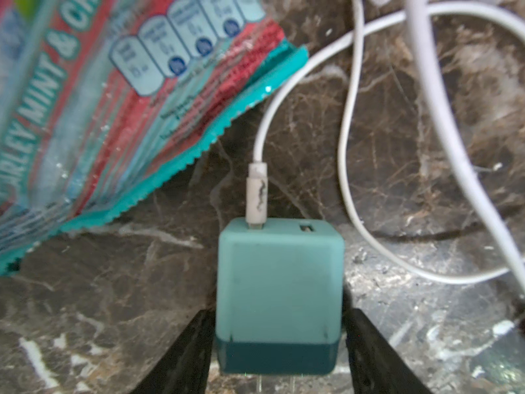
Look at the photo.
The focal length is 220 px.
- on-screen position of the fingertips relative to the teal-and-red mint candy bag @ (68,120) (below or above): below
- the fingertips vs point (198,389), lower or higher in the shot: higher
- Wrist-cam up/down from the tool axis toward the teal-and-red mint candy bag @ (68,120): up
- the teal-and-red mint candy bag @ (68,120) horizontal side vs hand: left
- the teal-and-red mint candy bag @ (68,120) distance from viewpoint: 2.3 in
